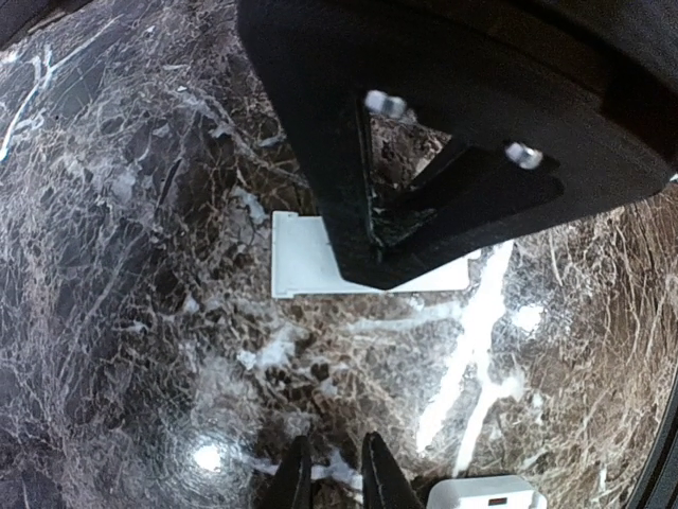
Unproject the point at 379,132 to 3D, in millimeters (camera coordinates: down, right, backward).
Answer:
(-43, 17, -120)

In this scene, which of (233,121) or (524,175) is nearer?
(524,175)

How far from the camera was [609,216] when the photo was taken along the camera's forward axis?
11.7 centimetres

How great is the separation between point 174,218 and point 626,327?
17.6 cm

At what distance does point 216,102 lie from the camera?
0.400ft

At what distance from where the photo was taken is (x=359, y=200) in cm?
6.7

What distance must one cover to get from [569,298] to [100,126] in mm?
192

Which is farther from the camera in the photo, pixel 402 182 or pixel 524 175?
pixel 402 182

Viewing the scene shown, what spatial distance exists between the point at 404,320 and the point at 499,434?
53 millimetres

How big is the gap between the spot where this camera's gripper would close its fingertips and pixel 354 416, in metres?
0.014

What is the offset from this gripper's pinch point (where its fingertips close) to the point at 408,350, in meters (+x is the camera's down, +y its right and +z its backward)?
(-0.025, 0.022, -0.016)

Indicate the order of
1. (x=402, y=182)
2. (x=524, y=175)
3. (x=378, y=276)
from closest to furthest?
(x=524, y=175)
(x=378, y=276)
(x=402, y=182)

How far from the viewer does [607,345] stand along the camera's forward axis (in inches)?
4.28

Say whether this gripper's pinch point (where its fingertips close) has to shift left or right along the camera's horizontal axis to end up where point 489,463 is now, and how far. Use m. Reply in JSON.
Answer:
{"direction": "right", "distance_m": 0.052}

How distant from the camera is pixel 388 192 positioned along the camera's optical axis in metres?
0.117

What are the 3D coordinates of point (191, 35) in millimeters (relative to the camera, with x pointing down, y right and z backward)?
(-94, -59, -128)

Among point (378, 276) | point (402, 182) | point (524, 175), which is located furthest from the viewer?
point (402, 182)

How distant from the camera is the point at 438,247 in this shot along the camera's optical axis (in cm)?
7.8

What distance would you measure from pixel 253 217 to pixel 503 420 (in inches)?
4.23

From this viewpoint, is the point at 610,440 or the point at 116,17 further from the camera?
the point at 116,17

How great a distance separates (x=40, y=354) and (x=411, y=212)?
14.2 centimetres

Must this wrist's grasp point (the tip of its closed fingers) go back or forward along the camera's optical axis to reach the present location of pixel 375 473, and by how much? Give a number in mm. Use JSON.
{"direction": "back", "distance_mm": 22}

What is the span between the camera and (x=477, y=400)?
106 millimetres

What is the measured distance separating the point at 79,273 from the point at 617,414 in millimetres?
213

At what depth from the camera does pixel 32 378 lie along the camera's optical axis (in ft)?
0.337

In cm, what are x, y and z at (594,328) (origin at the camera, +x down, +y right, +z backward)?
(2.7, 10.0, -11.0)

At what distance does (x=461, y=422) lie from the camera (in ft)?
0.342
